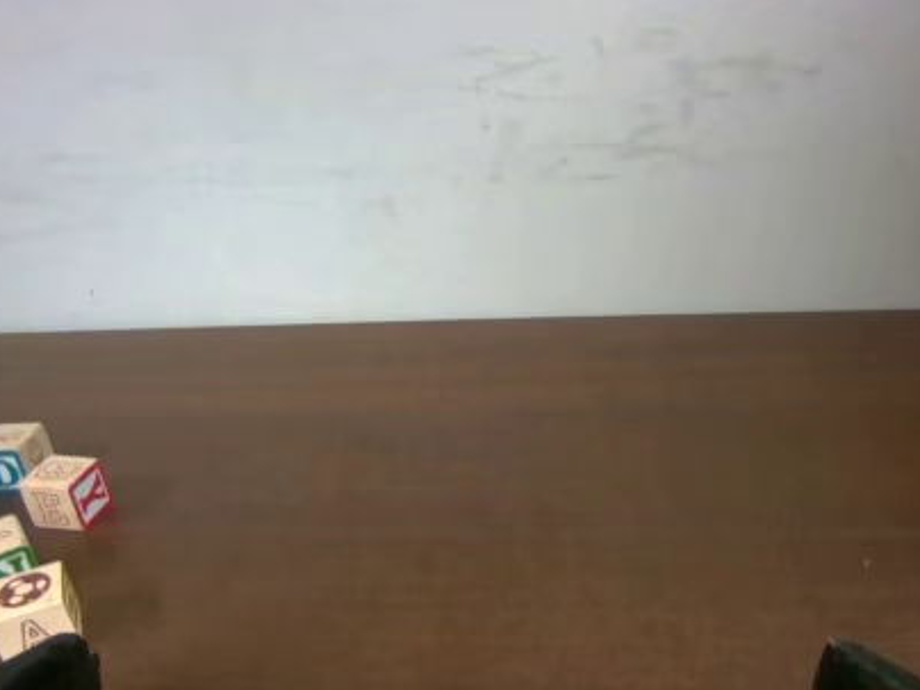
Should the gripper move right or left so that it ends up farther from the red-faced cube at <64, 488>?
Answer:
right
Which horizontal way, in image terms, does the blue-marked cube at <14, 445> need to be moved to align with the gripper?
Answer:
right
